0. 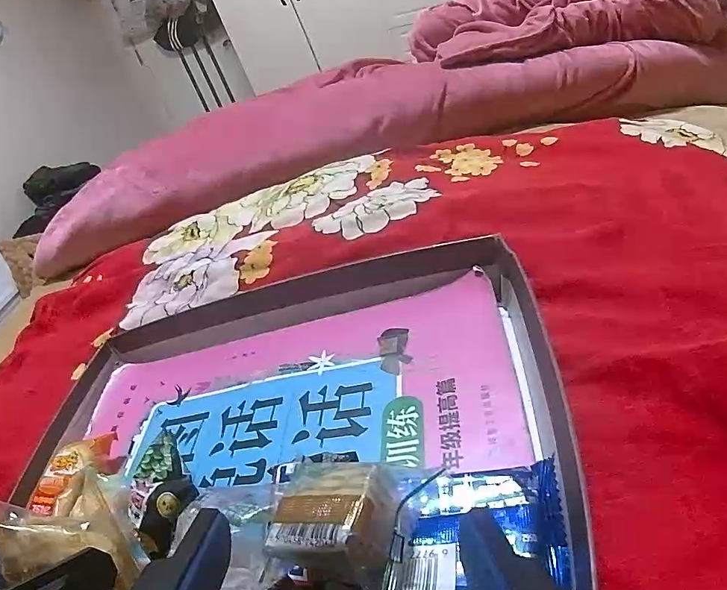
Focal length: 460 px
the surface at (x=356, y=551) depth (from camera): 11 cm
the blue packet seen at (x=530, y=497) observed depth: 13 cm
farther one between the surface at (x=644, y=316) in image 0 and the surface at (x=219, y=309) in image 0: the surface at (x=219, y=309) in image 0
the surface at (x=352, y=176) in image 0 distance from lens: 48 cm
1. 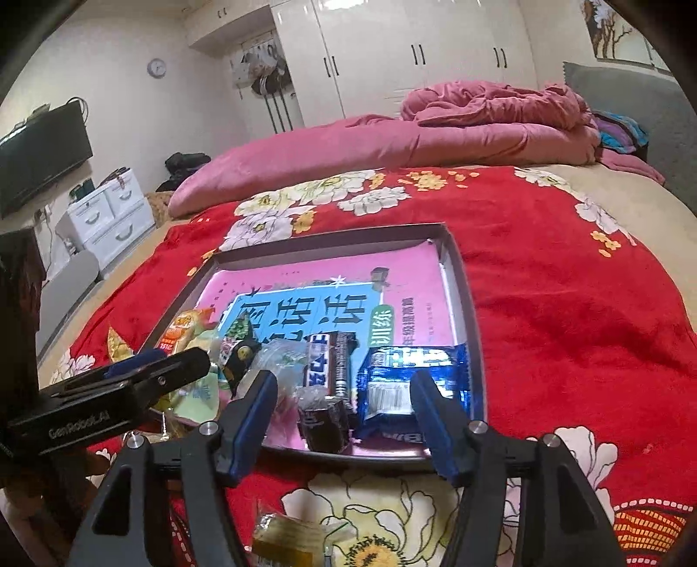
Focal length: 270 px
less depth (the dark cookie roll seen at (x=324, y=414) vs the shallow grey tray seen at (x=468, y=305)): the dark cookie roll
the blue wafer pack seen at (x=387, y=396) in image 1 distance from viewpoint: 14 cm
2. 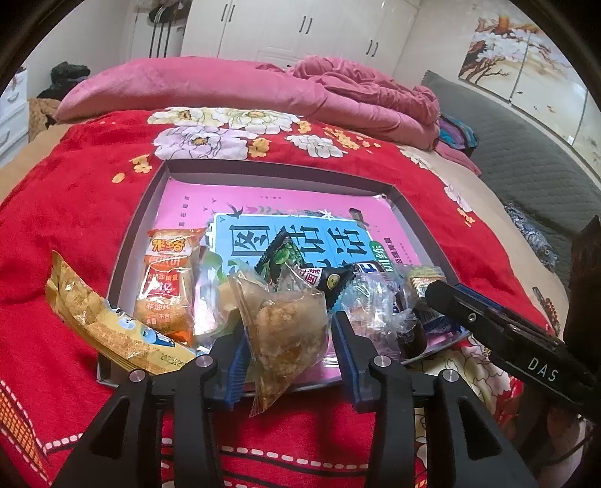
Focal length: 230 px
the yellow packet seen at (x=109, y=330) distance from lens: 8 cm
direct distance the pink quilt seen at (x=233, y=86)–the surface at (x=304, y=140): 29 cm
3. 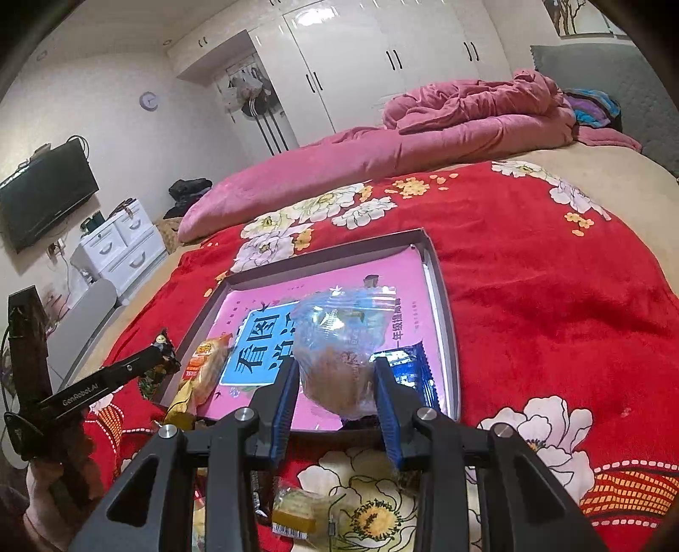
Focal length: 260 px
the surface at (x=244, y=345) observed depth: 29 cm
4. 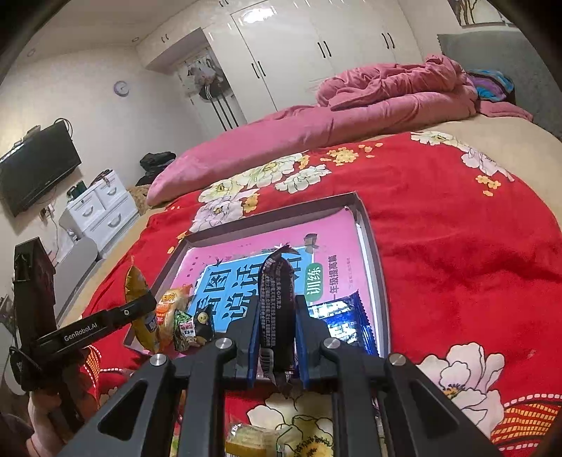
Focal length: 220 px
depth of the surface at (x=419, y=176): 26 cm
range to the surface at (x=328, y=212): 29 cm
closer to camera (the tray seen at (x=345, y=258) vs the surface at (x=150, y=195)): the tray seen at (x=345, y=258)
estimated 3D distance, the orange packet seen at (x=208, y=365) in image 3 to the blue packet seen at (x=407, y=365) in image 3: 21 cm
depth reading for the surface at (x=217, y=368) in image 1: 19 cm
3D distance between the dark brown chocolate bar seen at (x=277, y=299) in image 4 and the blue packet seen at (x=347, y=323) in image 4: 8 cm
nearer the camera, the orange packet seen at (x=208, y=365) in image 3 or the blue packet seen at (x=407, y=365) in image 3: the blue packet
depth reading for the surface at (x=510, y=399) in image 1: 14 cm
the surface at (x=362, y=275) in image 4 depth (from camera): 20 cm
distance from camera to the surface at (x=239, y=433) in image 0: 23 cm
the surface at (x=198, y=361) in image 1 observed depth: 14 cm
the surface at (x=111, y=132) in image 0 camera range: 258 cm
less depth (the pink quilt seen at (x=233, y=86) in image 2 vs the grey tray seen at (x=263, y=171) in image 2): the grey tray
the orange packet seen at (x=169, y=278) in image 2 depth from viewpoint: 13 cm
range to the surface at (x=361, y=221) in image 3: 38 cm
